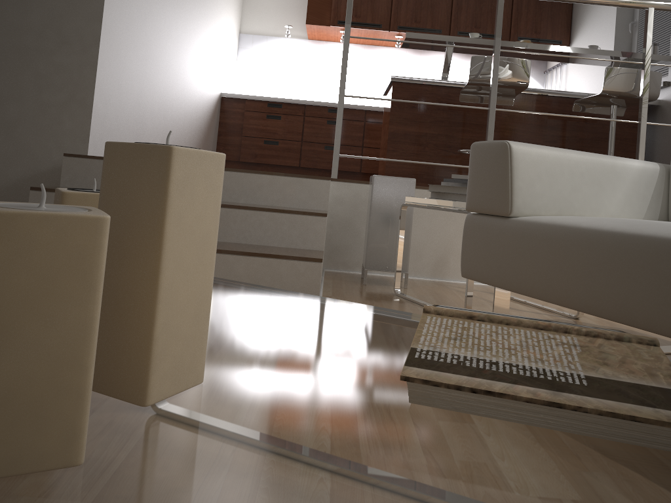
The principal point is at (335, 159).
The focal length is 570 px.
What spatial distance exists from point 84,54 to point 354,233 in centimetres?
161

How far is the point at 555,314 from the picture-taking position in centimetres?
220

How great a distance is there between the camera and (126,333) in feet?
1.33

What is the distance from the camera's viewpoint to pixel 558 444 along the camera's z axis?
40 centimetres

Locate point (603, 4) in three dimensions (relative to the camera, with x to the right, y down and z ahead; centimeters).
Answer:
(135, -78, 289)

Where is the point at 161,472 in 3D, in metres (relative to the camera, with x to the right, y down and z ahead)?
(-0.09, 0.17, 0.31)

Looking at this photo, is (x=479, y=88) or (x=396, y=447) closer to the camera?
(x=396, y=447)

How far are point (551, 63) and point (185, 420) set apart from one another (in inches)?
260

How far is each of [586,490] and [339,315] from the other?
423 millimetres

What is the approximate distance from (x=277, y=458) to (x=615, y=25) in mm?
5350

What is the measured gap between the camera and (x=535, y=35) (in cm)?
586

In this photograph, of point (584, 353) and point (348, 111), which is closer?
point (584, 353)

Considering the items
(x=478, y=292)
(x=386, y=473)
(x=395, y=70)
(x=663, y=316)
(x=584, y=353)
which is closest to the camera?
(x=386, y=473)

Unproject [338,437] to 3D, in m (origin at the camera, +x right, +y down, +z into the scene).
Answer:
(0.00, 0.18, 0.38)

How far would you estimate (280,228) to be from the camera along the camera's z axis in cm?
231

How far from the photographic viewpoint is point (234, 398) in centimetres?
43

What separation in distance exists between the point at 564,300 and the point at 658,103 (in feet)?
11.2

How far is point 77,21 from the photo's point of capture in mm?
2851

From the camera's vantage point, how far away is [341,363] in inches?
21.1

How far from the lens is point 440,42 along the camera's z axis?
403 centimetres

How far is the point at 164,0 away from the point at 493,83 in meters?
2.22

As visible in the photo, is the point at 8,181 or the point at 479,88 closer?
the point at 8,181

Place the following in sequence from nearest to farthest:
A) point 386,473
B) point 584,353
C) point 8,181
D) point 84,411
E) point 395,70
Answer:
point 84,411
point 386,473
point 584,353
point 8,181
point 395,70
